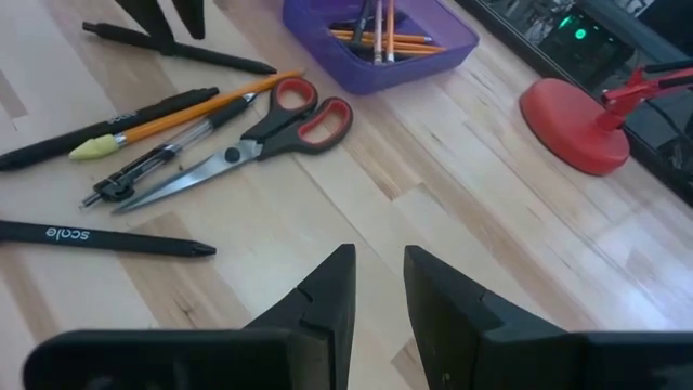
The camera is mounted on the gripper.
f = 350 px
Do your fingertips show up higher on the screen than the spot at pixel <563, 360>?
Yes

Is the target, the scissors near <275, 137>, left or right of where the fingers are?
Left

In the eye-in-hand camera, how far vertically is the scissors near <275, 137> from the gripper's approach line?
Up: 0.5 cm

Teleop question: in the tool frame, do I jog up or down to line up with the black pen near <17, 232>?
Down

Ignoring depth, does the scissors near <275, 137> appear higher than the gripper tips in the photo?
Yes

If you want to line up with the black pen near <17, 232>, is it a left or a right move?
Left

